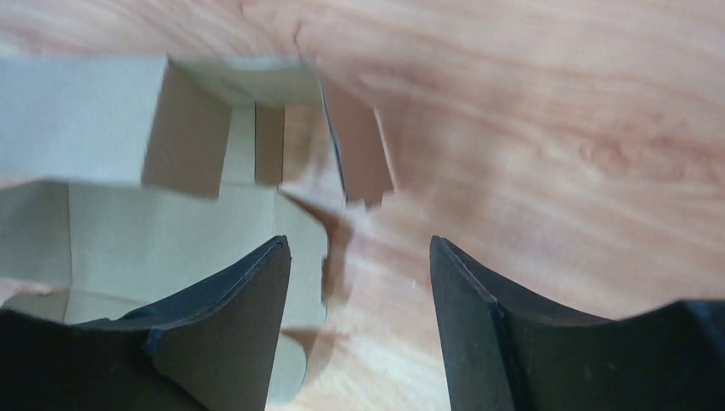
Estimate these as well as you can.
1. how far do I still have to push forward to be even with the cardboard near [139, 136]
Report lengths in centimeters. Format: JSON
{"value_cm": 2.0}
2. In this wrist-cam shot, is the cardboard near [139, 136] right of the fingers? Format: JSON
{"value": false}
